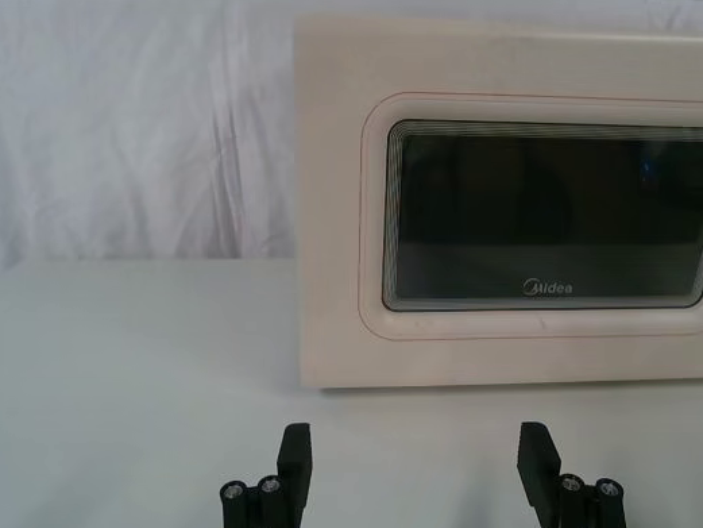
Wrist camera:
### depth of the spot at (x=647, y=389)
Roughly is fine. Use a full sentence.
The z-distance from the camera to the spot at (x=647, y=389) is 387 mm.

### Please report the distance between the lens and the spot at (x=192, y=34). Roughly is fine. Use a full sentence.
In camera coordinates, the spot at (x=192, y=34) has a depth of 599 mm.

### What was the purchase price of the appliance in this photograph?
The photograph cannot show that.

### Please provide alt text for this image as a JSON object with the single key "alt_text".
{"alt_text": "A pale Midea appliance with a dark window on a white surface, with two black gripper fingers in the foreground."}

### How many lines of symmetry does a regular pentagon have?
A regular pentagon has five lines of symmetry.

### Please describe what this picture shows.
The picture shows part of a light-coloured Midea appliance with a dark rectangular window, standing on a white surface before a pale, wrinkled cloth, with two black gripper fingers at the bottom edge.

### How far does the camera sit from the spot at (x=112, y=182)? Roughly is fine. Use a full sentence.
The range from the camera to the spot at (x=112, y=182) is 650 mm.

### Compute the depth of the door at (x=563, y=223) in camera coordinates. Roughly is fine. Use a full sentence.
The door at (x=563, y=223) has a depth from the camera of 334 mm.

